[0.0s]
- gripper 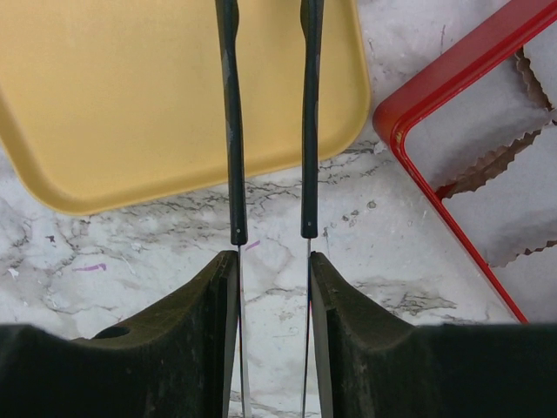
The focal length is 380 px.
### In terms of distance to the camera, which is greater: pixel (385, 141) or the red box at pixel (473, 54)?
pixel (385, 141)

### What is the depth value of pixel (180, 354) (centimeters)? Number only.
6.8

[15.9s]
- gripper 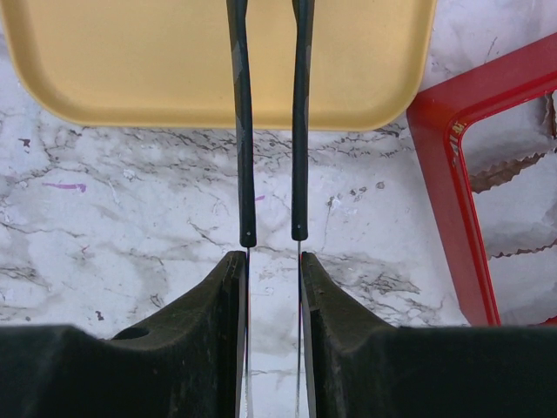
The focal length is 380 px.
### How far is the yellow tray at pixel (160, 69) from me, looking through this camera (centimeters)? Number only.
21.4

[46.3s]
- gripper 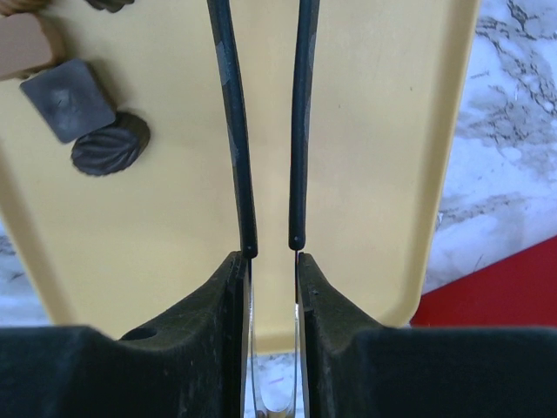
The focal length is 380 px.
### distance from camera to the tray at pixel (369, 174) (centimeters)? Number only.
20.0

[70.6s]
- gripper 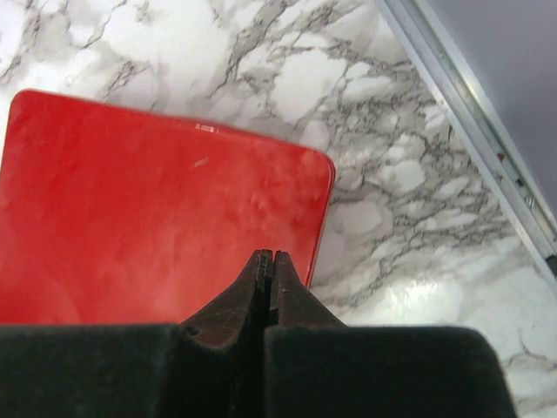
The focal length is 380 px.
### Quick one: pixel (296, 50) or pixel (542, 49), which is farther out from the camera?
pixel (296, 50)

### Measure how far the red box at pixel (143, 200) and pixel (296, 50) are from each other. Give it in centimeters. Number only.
14.9

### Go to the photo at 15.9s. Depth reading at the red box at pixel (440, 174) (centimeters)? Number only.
21.6

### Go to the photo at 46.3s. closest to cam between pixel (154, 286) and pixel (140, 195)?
pixel (140, 195)

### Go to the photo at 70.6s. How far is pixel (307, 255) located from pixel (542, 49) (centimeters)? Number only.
16.6

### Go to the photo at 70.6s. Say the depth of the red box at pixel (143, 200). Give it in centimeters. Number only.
21.8

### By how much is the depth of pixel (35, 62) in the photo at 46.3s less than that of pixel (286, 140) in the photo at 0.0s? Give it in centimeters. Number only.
8.5

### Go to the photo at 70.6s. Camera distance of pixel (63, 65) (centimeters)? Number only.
29.6

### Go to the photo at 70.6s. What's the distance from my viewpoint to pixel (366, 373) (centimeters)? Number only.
3.1

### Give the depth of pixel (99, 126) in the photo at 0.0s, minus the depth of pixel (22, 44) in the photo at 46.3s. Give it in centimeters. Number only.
9.4

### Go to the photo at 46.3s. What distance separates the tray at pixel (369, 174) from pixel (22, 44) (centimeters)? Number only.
16.0

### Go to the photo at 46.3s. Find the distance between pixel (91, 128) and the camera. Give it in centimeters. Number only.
15.9

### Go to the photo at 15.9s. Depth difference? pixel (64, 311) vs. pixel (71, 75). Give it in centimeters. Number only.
7.4

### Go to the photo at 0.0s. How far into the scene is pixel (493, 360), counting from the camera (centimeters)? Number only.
3.1

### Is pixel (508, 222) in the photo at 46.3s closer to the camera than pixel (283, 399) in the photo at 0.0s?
yes

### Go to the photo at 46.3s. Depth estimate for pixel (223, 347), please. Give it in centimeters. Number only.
8.1

